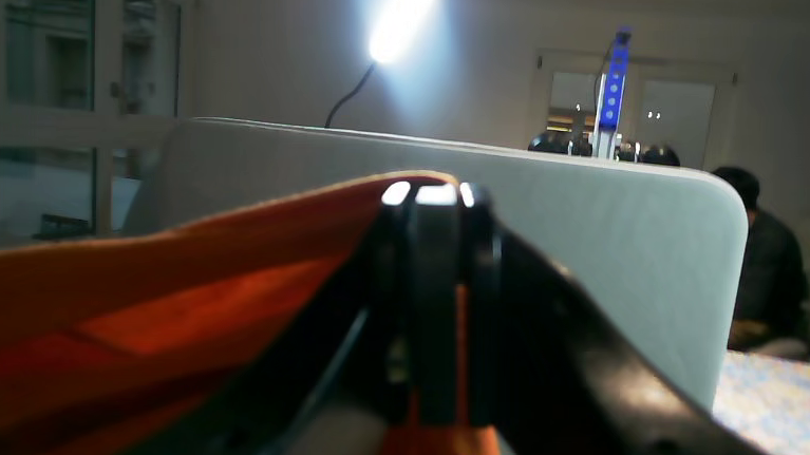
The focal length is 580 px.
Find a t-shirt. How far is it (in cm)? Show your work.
Pixel: (772, 289)
Edge pixels: (766, 323), (784, 225)
Span in pixels = sqrt((784 - 766)**2 + (323 - 225)**2) = 100 px
Physical span ~ 44.3 cm
Distance = focal length * physical span / span in pixels = 580 * 44.3 / 100 = 256.9 cm
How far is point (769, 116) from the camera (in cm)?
326.0
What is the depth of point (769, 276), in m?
2.434
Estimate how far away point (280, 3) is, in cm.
347.6
